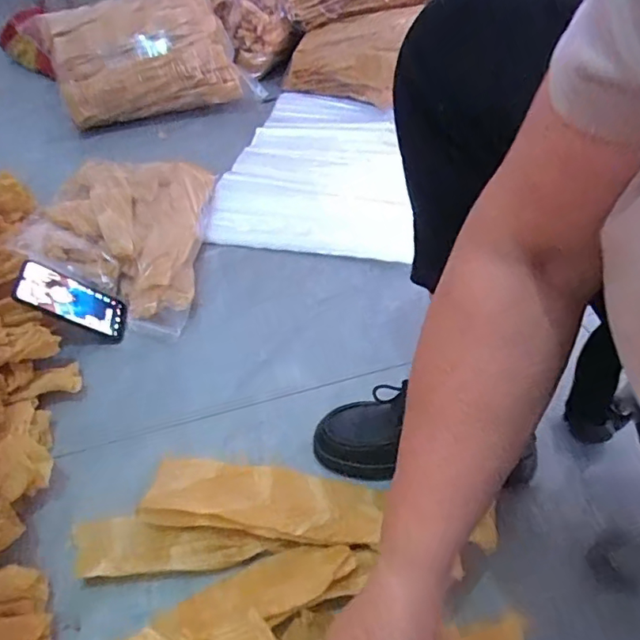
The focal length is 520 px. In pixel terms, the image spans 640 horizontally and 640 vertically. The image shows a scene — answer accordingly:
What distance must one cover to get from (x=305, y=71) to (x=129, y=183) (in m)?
0.617

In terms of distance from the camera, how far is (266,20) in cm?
130.7

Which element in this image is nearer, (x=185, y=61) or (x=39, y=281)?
(x=39, y=281)

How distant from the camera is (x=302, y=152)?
1.122 meters

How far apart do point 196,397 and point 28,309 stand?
258 millimetres

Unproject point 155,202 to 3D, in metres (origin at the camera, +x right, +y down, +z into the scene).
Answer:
(-0.291, -0.207, 0.894)

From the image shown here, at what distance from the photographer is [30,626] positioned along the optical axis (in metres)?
0.482

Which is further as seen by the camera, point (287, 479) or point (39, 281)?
point (39, 281)

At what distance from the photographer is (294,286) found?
0.859 m

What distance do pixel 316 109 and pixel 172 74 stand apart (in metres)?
0.351

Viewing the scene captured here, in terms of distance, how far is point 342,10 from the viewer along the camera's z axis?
1.284 meters

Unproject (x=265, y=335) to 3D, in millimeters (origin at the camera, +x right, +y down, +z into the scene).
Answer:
(-83, 23, 784)

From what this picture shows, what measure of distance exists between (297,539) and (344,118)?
98.7 centimetres

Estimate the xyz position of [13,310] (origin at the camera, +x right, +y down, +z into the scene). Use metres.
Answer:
(-0.416, -0.013, 0.675)

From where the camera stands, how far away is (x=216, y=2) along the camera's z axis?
126.8 centimetres

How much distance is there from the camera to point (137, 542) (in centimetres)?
56.1

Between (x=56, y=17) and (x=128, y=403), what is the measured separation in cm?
97.4

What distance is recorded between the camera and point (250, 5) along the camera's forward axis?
1.314 meters

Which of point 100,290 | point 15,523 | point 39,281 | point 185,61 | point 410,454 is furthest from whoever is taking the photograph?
point 185,61

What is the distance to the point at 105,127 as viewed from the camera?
4.051 ft

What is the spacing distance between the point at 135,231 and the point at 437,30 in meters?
0.609

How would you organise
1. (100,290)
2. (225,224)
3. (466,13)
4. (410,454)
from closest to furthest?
1. (410,454)
2. (466,13)
3. (100,290)
4. (225,224)
